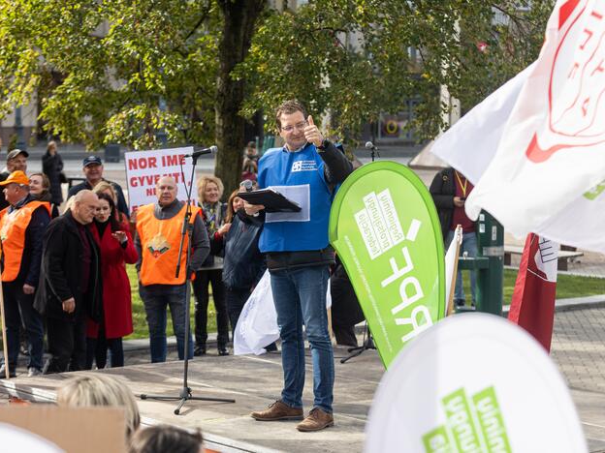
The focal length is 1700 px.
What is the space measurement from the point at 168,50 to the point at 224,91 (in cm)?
194

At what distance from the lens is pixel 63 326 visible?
13.6 metres

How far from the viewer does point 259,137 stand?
33224 millimetres

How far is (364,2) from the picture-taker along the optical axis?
67.4 ft

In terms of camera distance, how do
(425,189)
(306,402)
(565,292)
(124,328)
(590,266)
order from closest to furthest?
(425,189) < (306,402) < (124,328) < (565,292) < (590,266)

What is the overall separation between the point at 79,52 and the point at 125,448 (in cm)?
1765

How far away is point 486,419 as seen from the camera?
4.56 metres

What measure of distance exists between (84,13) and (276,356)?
8.28 meters

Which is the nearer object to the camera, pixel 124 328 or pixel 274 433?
pixel 274 433

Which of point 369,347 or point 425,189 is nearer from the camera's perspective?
point 425,189

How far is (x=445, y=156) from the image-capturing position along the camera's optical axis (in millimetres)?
7310

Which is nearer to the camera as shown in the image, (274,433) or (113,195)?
(274,433)

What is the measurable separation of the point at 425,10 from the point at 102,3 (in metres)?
4.40

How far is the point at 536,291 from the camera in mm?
10559

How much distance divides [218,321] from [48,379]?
3781 millimetres

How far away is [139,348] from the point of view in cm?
1655

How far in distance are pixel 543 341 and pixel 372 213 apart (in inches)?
77.0

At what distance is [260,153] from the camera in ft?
120

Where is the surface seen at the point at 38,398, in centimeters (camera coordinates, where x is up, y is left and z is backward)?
(-120, 184, -1180)

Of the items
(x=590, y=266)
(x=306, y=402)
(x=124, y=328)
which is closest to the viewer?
(x=306, y=402)

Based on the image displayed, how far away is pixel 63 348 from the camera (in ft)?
44.5

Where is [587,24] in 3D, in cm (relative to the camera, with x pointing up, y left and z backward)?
(78, -110, -655)

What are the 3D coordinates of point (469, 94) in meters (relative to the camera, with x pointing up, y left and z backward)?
(1.65, -2.08, -21.12)
